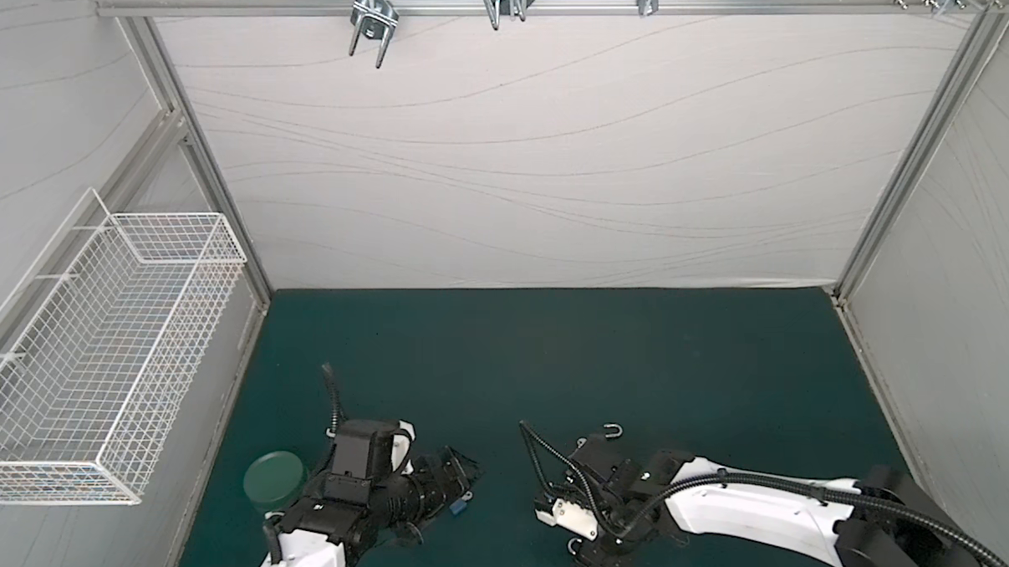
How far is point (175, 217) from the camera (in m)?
0.776
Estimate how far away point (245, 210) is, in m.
1.111
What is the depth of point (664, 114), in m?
0.973
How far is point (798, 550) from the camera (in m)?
0.539
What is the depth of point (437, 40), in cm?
88.1
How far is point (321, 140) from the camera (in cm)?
103.5
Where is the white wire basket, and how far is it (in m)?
(76, 390), 0.696 m
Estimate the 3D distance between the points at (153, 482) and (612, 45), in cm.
81.5
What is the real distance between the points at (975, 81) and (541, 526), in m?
0.922
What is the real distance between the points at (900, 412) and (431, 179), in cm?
95.2
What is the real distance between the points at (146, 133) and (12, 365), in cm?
42.8
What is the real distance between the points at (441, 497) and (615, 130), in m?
0.640
